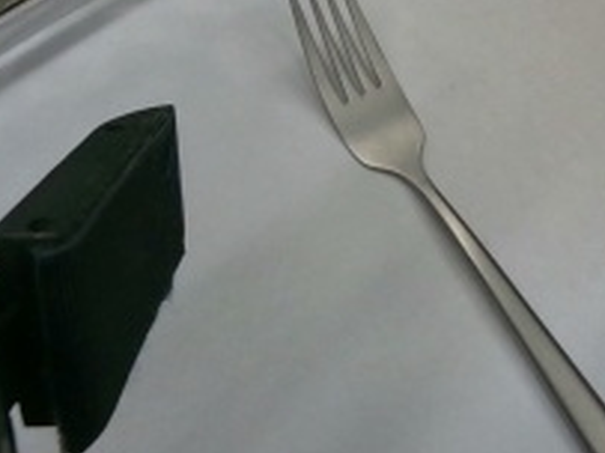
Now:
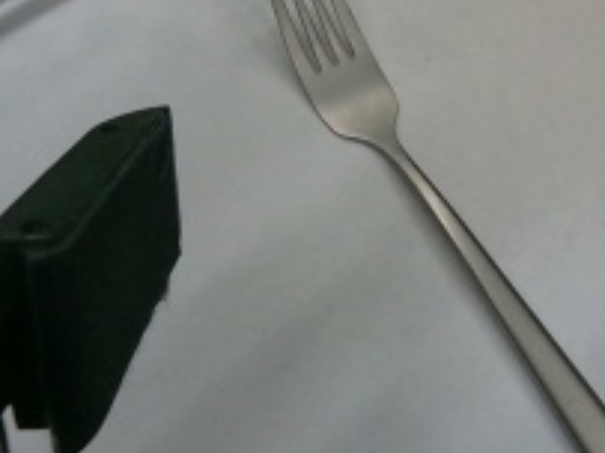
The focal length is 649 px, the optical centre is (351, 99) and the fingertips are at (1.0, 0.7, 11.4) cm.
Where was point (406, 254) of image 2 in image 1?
[426, 275]
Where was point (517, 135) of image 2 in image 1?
[541, 165]
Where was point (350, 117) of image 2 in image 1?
[377, 148]
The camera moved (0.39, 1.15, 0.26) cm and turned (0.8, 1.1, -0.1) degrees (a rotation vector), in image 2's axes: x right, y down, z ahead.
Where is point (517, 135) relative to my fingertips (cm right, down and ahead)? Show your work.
Match in image 1: (541, 165)
Lens distortion: small
Without the rotation = (541, 165) rotated by (-0.8, -1.1, 0.1) degrees = (528, 174)
Disparity in y = 174 - 135 = 39 px
Pixels from centre = 174 - 99 = 75 px
Depth = (focal length * move down - pixels from centre * move ahead) / disparity = (649 * 1.15 - 75 * 0.26) / 39 = (746.35 - 19.5) / 39 = 726.85 / 39 = 18.6 cm
Right of the camera = (x - centre x) * depth / focal length = (517 - 351) * 18.6 / 649 = 4.8 cm
Down from the camera = (y - centre y) * depth / focal length = (135 - 99) * 18.6 / 649 = 1.0 cm
Offset = (right, down, depth) - fingertips = (4.8, 1.0, 18.6) - (1.0, 0.7, 11.4) = (3.8, 0.3, 7.2) cm
If I closed now, would that point be between the fingertips? no
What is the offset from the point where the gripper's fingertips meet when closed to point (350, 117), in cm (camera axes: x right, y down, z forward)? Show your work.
Match in image 1: (377, 148)
Lens distortion: small
Without the rotation = (377, 148) rotated by (-0.8, -1.1, 0.1) degrees = (364, 157)
Disparity in y = 157 - 117 = 40 px
Pixels from centre = 157 - 99 = 58 px
Depth = (focal length * move down - pixels from centre * move ahead) / disparity = (649 * 1.15 - 58 * 0.26) / 40 = (746.35 - 15.08) / 40 = 731.27 / 40 = 18.3 cm
Right of the camera = (x - centre x) * depth / focal length = (350 - 351) * 18.3 / 649 = 0.0 cm
Down from the camera = (y - centre y) * depth / focal length = (117 - 99) * 18.3 / 649 = 0.5 cm
Offset = (right, down, depth) - fingertips = (0.0, 0.5, 18.3) - (1.0, 0.7, 11.4) = (-1.0, -0.2, 6.9) cm
If I closed now, would that point be between the fingertips? no
